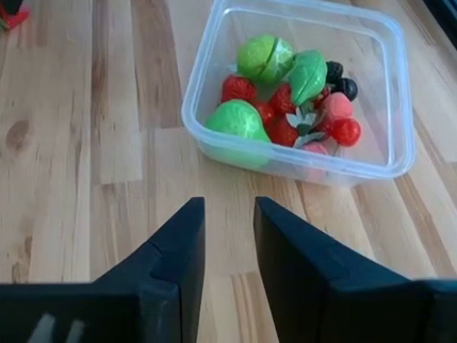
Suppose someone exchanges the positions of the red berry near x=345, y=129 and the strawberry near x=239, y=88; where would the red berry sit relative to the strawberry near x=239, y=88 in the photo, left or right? left
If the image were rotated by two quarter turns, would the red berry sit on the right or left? left
